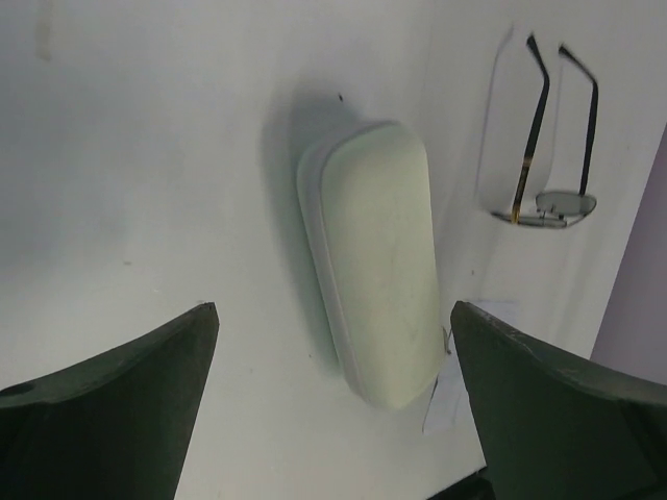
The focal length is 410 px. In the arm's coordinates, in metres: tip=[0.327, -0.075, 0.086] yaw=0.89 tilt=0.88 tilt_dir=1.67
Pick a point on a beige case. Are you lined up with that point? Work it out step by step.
Beige case: pixel (365, 197)
Where the gripper would land if lowered straight down: (236, 255)
Gap right in the picture ~ 0.043 m
Gap up in the picture ~ 0.030 m
Picture right, in the arm's axes = (cos(yaw), sin(yaw)) = (cos(0.89), sin(0.89)) = (0.629, 0.777)
Picture up, in the arm's axes = (-sin(yaw), cos(yaw)) = (-0.777, 0.629)
Move = gap right * picture right + gap up * picture up = 0.043 * (0.629, 0.777) + 0.030 * (-0.777, 0.629) = (0.004, 0.052) m
New position = tip + move = (0.327, -0.075) + (0.004, 0.052) = (0.331, -0.023) m
Distance to move = sqrt(0.004**2 + 0.052**2) = 0.052 m
Lined up (within 0.02 m)? 0.052 >= 0.02, so no
